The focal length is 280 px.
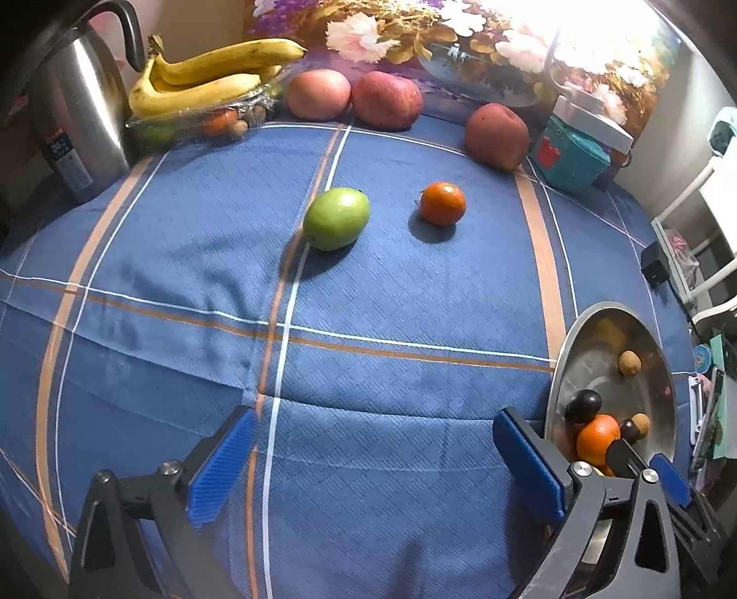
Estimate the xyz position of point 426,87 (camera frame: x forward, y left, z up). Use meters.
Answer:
(0.254, -0.066, 0.293)

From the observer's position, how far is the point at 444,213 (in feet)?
0.64

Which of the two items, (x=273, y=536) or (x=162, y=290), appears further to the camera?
(x=162, y=290)

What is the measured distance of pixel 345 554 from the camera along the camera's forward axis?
12.1 centimetres

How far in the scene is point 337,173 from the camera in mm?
219

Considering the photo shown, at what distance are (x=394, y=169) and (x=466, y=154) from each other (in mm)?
100

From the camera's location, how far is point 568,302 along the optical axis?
208mm

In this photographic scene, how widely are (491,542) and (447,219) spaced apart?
234 mm

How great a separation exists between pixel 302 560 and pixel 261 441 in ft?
0.25

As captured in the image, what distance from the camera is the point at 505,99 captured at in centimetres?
24.7

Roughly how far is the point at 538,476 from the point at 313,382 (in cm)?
12.3

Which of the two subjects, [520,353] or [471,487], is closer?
[471,487]

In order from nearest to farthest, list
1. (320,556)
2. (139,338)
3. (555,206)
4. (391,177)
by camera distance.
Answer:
(320,556) → (139,338) → (391,177) → (555,206)

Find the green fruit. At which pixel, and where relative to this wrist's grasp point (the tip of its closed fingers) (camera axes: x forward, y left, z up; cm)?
(337,225), offset (3.5, 2.2, 9.6)

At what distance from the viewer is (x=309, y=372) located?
158mm

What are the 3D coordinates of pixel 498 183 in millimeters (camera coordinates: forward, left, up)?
(249, -132, 148)

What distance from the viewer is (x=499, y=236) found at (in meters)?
0.22

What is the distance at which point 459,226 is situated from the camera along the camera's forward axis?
215 millimetres
